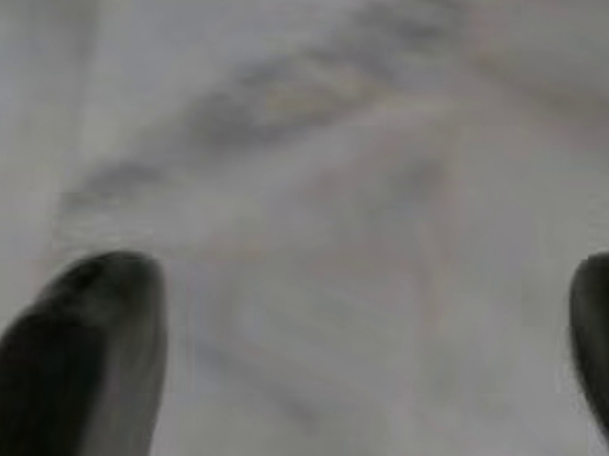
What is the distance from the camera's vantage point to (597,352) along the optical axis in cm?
9.5

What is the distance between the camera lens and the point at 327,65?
75.3 centimetres

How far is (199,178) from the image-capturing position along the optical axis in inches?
28.71

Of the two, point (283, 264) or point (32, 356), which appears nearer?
point (32, 356)

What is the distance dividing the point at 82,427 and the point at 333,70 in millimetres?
706

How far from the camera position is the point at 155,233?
72.0 cm

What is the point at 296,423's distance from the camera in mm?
676

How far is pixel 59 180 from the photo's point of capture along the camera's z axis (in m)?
0.75

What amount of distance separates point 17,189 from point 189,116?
168mm

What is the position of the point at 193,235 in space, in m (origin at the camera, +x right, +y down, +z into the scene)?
(-0.095, 0.006, 0.716)

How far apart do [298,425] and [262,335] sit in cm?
7.6

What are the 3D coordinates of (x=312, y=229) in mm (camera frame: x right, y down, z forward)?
(5, 0, 712)

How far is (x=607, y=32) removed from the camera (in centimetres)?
79.8

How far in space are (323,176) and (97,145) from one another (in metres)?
0.20

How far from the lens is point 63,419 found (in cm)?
6.2

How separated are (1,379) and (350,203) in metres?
0.65

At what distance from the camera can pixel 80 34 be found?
2.562 feet

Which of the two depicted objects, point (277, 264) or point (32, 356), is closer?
point (32, 356)

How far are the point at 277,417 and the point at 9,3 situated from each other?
461mm

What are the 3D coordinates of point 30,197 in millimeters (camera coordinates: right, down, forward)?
(-245, -27, 746)
